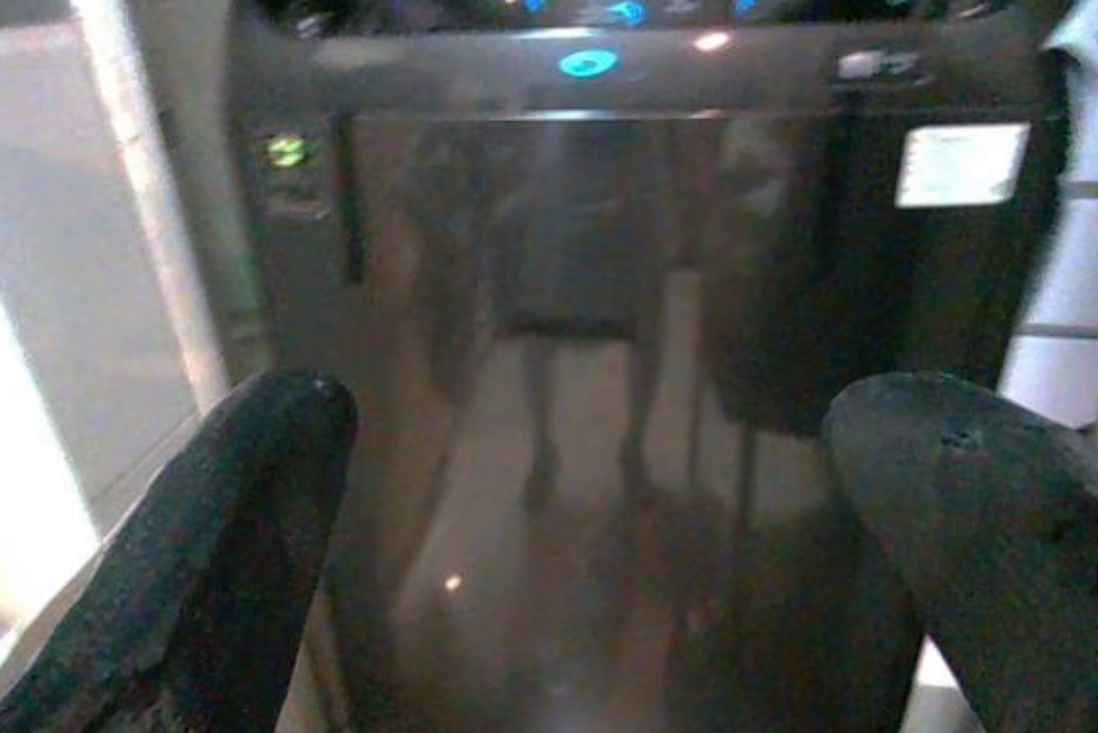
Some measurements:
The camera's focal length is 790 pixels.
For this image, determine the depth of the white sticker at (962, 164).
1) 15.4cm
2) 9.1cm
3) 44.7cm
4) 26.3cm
3
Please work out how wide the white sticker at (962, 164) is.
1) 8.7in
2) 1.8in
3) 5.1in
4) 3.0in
2
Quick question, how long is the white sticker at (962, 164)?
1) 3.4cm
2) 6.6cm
2
